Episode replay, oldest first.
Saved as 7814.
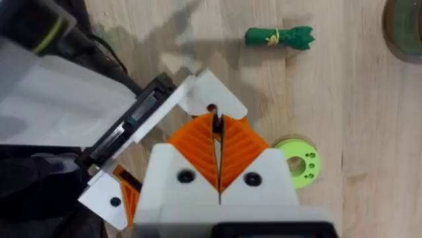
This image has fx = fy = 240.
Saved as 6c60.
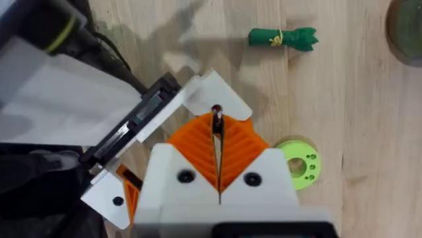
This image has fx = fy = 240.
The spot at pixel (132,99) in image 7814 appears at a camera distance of 18.7 cm.
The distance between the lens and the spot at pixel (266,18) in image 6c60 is 36.0 cm.
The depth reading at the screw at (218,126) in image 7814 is 18.3 cm.
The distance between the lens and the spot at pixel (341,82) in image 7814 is 38.7 cm.
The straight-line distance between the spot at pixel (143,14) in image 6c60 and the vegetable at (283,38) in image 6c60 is 21.0 cm.
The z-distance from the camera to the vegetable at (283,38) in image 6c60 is 34.7 cm.
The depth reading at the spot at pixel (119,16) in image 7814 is 35.8 cm.
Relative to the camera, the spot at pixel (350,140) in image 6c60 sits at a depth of 41.3 cm.
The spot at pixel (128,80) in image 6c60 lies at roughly 19.7 cm from the camera.
